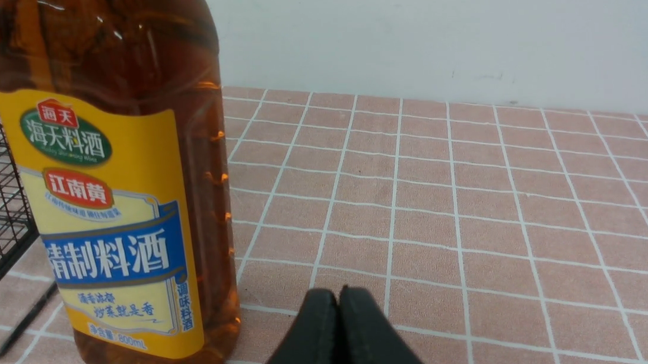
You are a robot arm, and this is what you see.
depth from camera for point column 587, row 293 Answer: 35.6 cm
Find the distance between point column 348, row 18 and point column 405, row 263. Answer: 29.0 cm
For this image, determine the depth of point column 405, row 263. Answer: 37.8 cm
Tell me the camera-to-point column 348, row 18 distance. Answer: 55.7 cm
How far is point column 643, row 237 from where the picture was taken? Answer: 40.7 cm
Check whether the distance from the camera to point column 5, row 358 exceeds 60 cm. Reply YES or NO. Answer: NO
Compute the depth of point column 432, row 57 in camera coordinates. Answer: 57.2 cm
